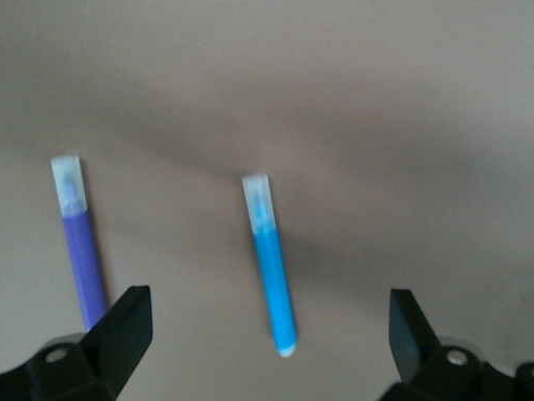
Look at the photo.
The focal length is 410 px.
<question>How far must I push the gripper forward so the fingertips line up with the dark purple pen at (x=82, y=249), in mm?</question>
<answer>99 mm.</answer>
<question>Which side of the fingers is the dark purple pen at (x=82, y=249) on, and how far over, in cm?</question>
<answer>13.1 cm to the left.</answer>
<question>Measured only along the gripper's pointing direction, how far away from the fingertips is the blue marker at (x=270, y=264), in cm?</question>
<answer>9.4 cm.</answer>
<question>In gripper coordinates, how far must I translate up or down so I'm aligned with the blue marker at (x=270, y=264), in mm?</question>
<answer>24 mm down.</answer>
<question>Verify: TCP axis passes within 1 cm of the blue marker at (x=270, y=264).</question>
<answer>No.</answer>
